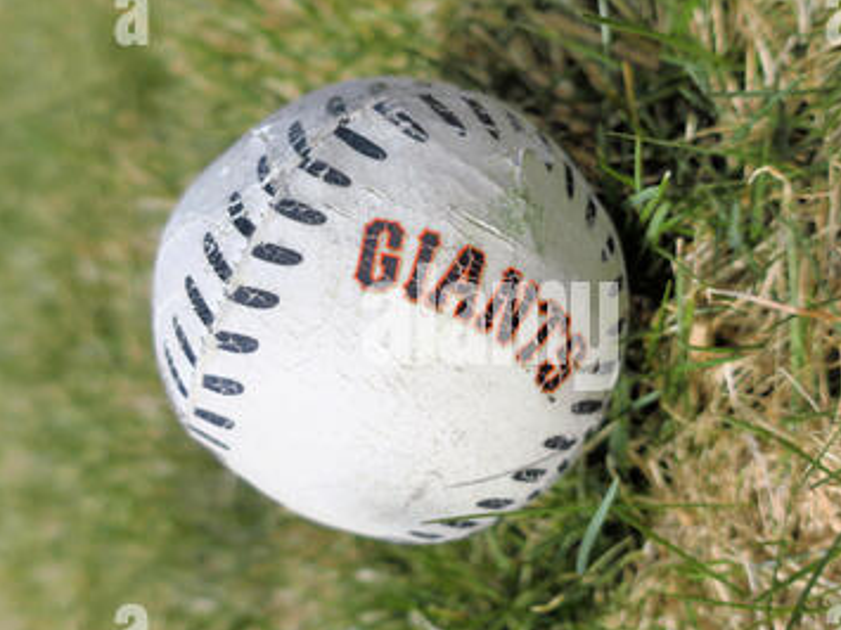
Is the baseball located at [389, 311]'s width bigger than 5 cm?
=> Yes.
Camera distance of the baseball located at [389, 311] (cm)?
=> 15.9
